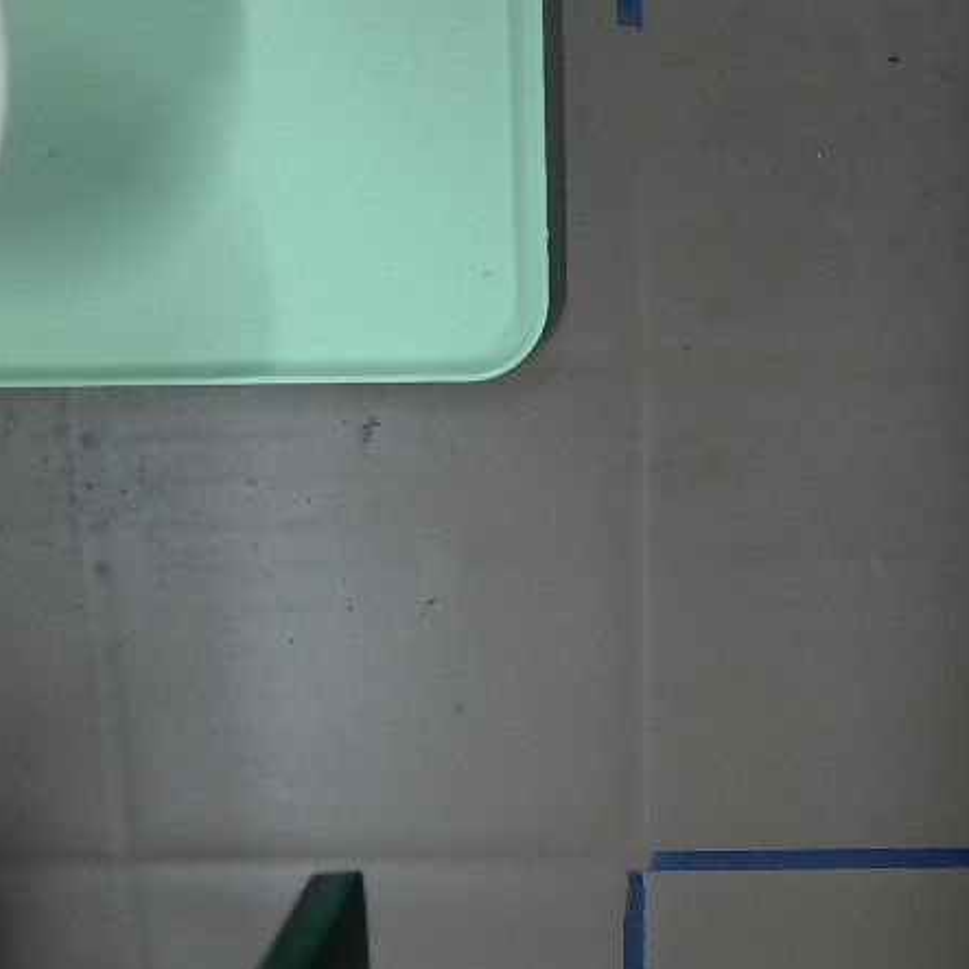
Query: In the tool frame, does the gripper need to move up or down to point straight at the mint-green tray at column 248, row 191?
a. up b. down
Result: a
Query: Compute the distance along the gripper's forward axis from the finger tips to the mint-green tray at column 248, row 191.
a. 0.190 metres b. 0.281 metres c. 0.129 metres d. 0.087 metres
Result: b
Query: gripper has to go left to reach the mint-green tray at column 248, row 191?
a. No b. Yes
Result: b
